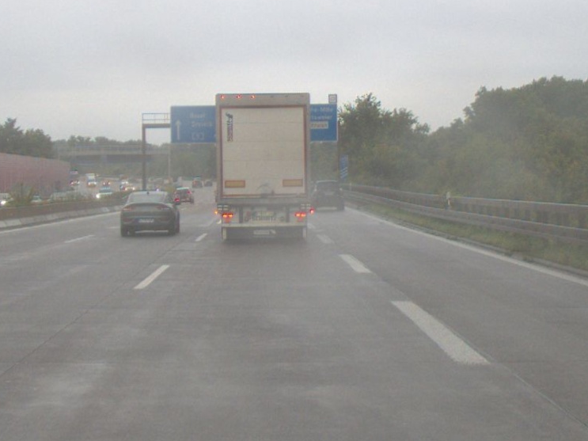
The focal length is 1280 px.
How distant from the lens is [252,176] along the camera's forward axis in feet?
112

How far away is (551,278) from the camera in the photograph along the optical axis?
69.9ft

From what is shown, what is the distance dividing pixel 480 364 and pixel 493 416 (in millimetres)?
2339

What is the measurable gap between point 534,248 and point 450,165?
41715 mm

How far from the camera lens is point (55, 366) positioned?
11.1m

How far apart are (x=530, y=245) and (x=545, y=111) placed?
49361mm

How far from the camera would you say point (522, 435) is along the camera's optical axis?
810cm

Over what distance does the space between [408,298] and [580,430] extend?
9454 millimetres

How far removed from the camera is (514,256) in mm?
27656

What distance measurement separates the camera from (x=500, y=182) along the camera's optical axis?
59630 millimetres

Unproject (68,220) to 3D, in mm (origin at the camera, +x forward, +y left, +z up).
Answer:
(65125, 11508, -2)

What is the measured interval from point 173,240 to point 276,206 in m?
2.88

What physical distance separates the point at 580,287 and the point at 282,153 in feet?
50.8

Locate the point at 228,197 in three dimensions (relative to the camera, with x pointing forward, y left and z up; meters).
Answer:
(34.14, 1.76, 0.59)

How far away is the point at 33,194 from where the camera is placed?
61.3 m

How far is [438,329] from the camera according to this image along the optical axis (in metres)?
13.9

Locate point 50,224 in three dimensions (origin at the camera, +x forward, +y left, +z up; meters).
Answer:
(58.20, 11.11, -0.18)

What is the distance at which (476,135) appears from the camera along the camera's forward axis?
65.8m
